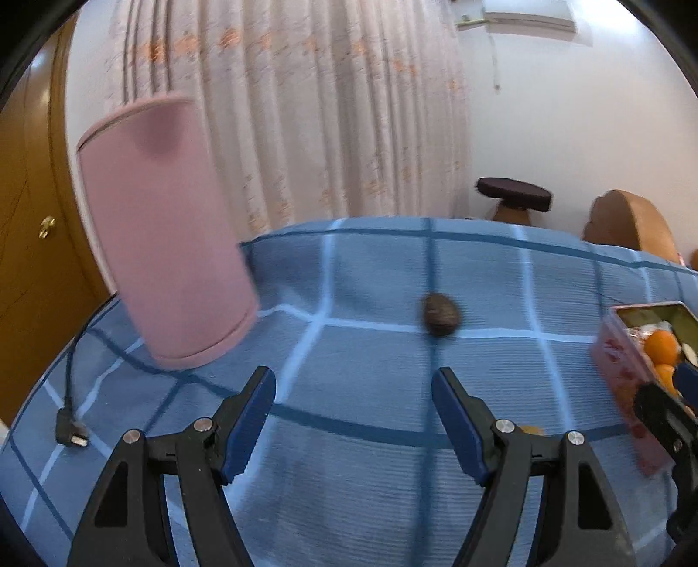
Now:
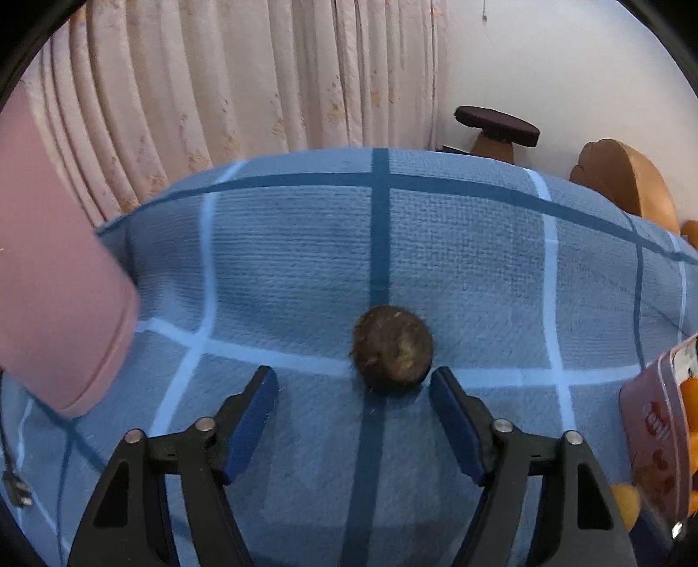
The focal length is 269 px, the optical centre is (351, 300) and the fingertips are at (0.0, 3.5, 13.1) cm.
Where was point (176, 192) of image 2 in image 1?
[293, 231]
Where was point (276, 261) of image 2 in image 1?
[371, 274]
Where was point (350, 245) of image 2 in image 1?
[413, 267]
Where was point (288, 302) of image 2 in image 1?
[379, 296]
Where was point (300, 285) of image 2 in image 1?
[385, 287]
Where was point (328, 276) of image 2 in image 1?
[401, 282]
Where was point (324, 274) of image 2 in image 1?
[399, 281]
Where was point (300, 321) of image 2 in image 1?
[387, 306]
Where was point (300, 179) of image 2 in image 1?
[380, 232]
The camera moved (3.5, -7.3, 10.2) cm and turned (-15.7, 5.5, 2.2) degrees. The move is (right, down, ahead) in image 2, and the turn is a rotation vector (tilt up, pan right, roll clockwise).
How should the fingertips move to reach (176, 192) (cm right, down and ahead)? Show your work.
Match in image 1: (293, 231)
Lens distortion: too large to triangulate
Estimated depth: about 15.4 cm
Right of the camera: about -12.8 cm
Down from the camera: about -7.9 cm
From the fingertips = (right, down, depth) - fingertips = (-12.8, -7.9, 15.4) - (0.0, 3.5, 13.1) = (-12.8, -11.4, 2.3) cm
If I closed now, would that point be between the fingertips? no
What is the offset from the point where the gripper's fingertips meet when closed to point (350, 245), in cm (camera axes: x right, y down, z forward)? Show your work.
Match in image 1: (413, 267)
Lens distortion: small
Without the rotation = (413, 267) rotated by (15.7, -5.5, -2.2) degrees = (387, 187)
Shift in y = 187 - 245 = -58 px
Pixels from centre = 187 - 300 = -113 px
Depth = (focal length * move down - pixels from centre * move ahead) / shift = (269 * (-7.3) - (-113) * 10.2) / (-58) = (-1963.7 - (-1152.6)) / (-58) = -811.1 / (-58) = 14.0 cm
Right of the camera = (x - centre x) * depth / focal length = (350 - 351) * 14.0 / 269 = -0.1 cm
Down from the camera = (y - centre y) * depth / focal length = (245 - 300) * 14.0 / 269 = -2.9 cm
From the fingertips = (right, down, depth) - fingertips = (-0.1, -2.9, 14.0) - (0.0, 3.5, 13.1) = (-0.1, -6.4, 0.9) cm
If I closed now, would that point be between the fingertips? no
